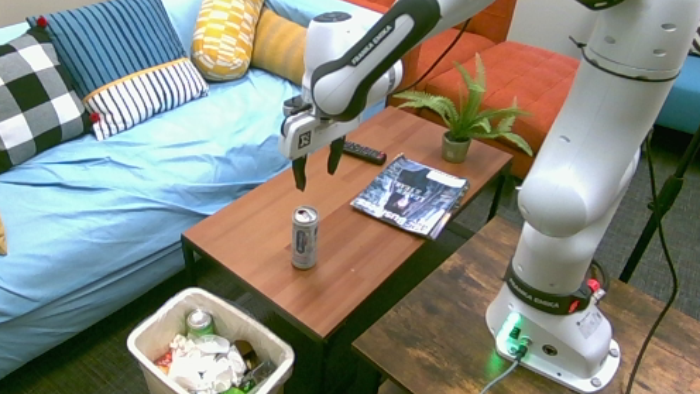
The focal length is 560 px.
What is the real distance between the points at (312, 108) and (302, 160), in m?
0.109
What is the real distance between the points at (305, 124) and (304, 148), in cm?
5.2
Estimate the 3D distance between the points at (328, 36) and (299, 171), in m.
0.281
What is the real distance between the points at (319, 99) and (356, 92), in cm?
6.4
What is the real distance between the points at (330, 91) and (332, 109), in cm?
3.0
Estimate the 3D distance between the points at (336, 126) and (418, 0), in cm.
37.0
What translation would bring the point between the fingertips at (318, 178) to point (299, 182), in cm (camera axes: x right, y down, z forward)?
-3.8, 0.8, -3.4
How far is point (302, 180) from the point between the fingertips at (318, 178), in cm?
5.9
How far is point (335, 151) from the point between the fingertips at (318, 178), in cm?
6.5
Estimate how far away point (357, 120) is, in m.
1.125
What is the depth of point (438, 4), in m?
0.753
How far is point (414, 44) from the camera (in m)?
0.784
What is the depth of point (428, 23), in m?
0.758
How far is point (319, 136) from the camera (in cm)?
106.0
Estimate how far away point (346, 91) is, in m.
0.853
